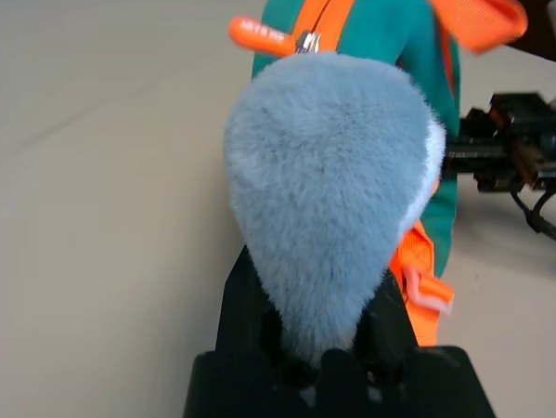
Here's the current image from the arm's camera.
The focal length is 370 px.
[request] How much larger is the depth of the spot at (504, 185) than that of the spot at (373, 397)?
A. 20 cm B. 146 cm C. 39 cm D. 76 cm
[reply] A
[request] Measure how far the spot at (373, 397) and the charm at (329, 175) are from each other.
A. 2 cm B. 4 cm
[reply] B
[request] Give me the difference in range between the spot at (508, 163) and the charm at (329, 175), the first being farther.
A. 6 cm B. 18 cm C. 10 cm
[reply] B
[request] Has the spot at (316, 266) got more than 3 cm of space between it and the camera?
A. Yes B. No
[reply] A
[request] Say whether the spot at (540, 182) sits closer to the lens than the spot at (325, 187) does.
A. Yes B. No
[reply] B
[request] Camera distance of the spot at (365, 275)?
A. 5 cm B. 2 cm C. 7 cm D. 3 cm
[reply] C
